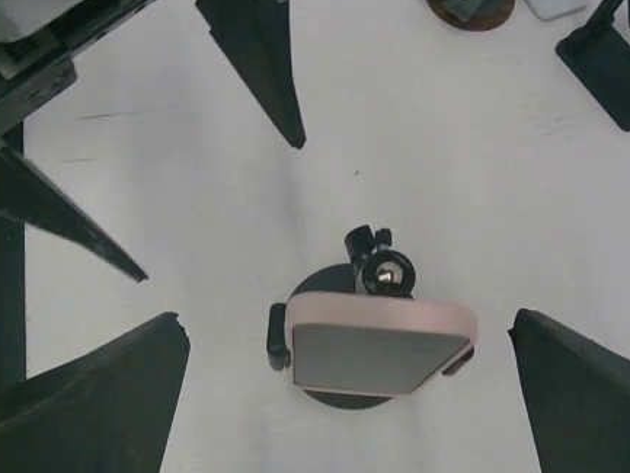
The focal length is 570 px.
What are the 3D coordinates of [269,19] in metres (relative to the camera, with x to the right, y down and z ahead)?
(-0.017, -0.084, 0.224)

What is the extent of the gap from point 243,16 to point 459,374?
315 millimetres

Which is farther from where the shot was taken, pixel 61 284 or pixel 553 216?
pixel 553 216

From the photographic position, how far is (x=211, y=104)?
0.513 metres

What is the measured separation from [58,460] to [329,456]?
0.345m

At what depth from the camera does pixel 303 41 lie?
54.4cm

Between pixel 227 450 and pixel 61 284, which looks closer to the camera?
pixel 227 450

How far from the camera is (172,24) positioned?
1.783ft

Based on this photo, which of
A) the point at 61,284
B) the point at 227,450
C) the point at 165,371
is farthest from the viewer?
the point at 61,284

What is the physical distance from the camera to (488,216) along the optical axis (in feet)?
1.592

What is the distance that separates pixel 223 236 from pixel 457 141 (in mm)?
226

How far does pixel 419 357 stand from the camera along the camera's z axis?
24.0 cm

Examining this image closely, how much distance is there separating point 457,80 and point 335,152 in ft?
0.473

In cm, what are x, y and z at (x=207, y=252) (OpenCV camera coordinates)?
(-8.5, 1.3, 46.1)

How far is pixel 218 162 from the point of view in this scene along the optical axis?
0.491m

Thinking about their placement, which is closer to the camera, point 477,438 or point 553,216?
point 477,438

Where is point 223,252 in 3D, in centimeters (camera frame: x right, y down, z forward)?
(-7.3, 1.3, 46.1)

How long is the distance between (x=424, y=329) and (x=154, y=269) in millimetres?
295

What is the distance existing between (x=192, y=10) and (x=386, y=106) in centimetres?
20.5

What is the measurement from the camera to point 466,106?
1.729 feet

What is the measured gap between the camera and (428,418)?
0.419 m

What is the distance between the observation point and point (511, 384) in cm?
43.1

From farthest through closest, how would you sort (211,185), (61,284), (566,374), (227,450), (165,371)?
(211,185)
(61,284)
(227,450)
(165,371)
(566,374)
